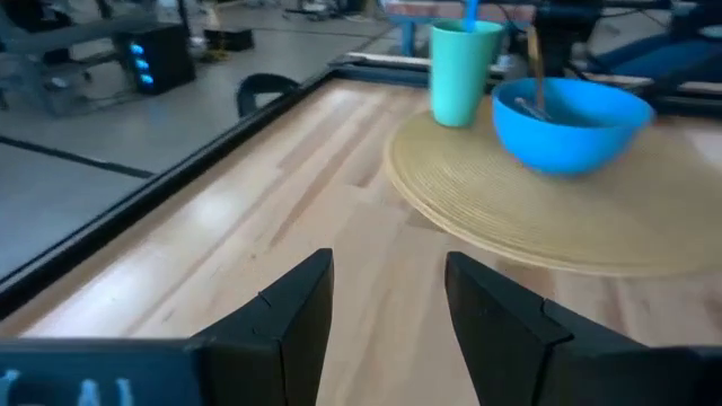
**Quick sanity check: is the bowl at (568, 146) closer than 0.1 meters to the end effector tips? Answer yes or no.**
no

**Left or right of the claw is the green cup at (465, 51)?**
My answer: right.

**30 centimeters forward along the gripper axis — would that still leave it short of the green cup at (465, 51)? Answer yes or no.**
yes

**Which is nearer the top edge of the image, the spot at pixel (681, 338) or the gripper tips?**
The gripper tips are closer to the top edge than the spot at pixel (681, 338).

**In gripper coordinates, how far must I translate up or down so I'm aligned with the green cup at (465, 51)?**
Move 0.081 meters up.

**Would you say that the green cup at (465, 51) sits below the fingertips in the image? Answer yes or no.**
No.

